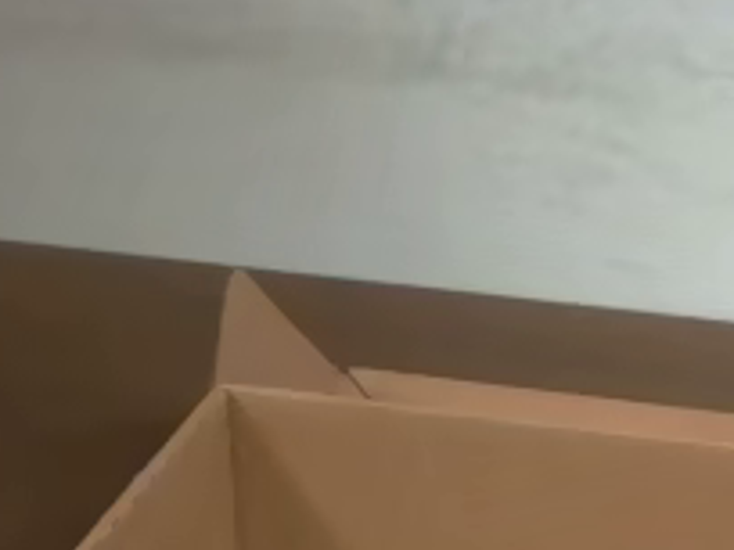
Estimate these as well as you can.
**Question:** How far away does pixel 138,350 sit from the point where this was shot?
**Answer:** That's 0.587 m.

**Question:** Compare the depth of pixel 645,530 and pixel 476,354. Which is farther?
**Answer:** Pixel 476,354, it's more distant.

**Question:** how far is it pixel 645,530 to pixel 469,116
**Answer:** 0.339 m or so.

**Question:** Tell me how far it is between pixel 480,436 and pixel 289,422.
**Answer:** Looks like 0.055 m.

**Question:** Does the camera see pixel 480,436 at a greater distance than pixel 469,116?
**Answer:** no

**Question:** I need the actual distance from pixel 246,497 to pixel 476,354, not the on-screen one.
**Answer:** roughly 0.252 m

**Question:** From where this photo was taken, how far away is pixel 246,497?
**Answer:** Approximately 0.344 m.

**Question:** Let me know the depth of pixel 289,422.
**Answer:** Close to 0.331 m.

